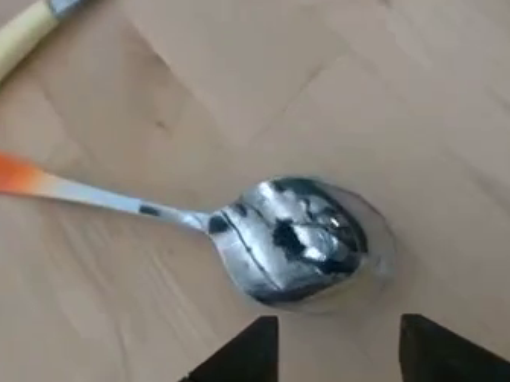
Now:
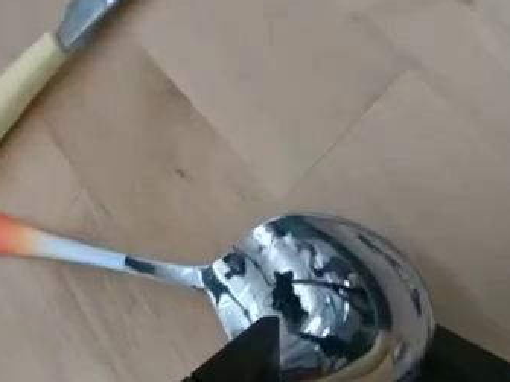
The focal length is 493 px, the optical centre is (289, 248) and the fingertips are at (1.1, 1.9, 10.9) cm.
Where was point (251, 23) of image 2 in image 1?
[222, 7]
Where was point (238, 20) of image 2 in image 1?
[211, 3]
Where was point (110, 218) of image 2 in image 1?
[96, 161]
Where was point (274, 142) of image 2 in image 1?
[239, 103]
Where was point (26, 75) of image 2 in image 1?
[20, 36]
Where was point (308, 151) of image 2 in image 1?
[265, 110]
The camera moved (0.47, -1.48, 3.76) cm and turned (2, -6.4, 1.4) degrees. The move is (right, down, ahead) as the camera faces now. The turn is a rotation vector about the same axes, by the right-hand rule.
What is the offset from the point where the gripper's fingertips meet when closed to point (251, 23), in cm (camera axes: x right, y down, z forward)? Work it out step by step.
Match in image 1: (222, 7)
Lens distortion: small, but the parallax is too slight for a reliable depth
Depth ≈ 13.7 cm
Right of the camera = (x - centre x) * depth / focal length = (251 - 289) * 13.7 / 493 = -1.1 cm
Down from the camera = (y - centre y) * depth / focal length = (23 - 248) * 13.7 / 493 = -6.3 cm
From the fingertips = (right, down, depth) - fingertips = (-1.1, -6.3, 13.7) - (1.1, 1.9, 10.9) = (-2.2, -8.2, 2.8) cm
Is that point where the fingertips would close? no
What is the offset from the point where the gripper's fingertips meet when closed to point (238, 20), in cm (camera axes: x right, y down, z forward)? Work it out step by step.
Match in image 1: (211, 3)
Lens distortion: small
Corrected for the turn = (211, 3) rotated by (-2, 6.4, -1.4) degrees = (262, 28)
Shift in x = 262 - 238 = 24 px
Pixels from centre = 262 - 289 = -27 px
Depth = (focal length * move right - pixels from centre * move ahead) / shift = (493 * 0.47 - (-27) * 3.76) / 24 = (231.71 - (-101.52)) / 24 = 333.23 / 24 = 13.9 cm
Right of the camera = (x - centre x) * depth / focal length = (238 - 289) * 13.9 / 493 = -1.4 cm
Down from the camera = (y - centre y) * depth / focal length = (20 - 248) * 13.9 / 493 = -6.4 cm
From the fingertips = (right, down, depth) - fingertips = (-1.4, -6.4, 13.9) - (1.1, 1.9, 10.9) = (-2.5, -8.3, 3.0) cm
Is that point where the fingertips would close? no
